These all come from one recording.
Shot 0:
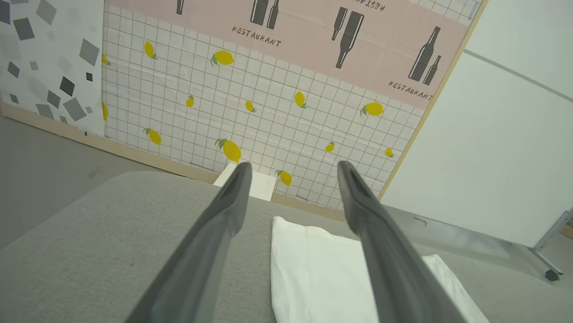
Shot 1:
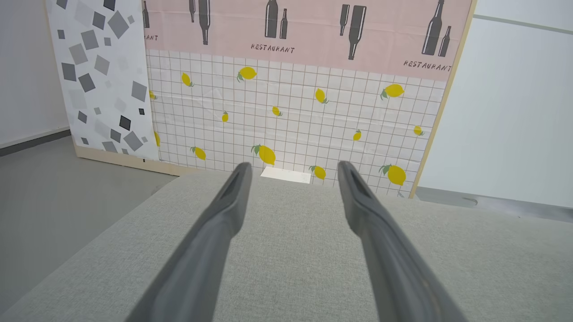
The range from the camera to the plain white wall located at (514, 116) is 0.95 m.
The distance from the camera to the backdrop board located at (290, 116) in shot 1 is 0.95 m.
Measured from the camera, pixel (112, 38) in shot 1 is 0.95 m away.
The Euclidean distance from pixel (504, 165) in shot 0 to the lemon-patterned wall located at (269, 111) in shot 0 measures 1.19 m.
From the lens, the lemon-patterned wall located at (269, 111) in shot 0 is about 0.87 m away.
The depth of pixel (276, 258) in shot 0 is 0.32 m.
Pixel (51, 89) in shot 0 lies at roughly 0.90 m from the camera.
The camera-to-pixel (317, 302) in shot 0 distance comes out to 0.28 m.
